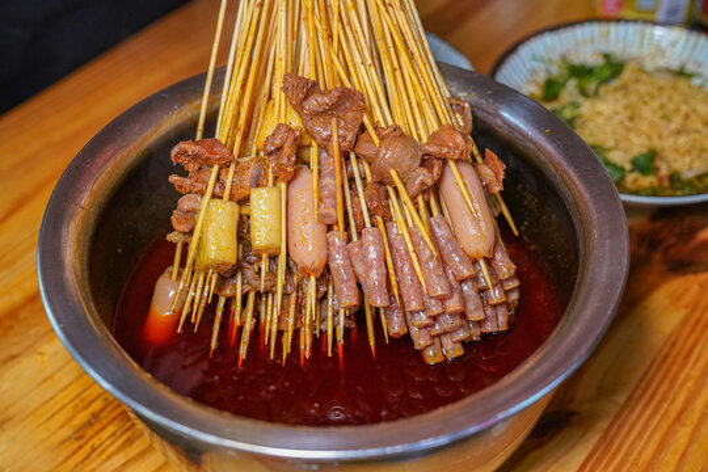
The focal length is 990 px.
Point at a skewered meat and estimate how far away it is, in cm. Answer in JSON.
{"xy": [304, 226], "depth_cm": 50.4}
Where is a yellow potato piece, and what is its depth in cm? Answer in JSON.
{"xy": [218, 236], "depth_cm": 50.2}
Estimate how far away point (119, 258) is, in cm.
56.1
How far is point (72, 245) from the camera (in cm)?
48.8
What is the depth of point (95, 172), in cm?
52.0
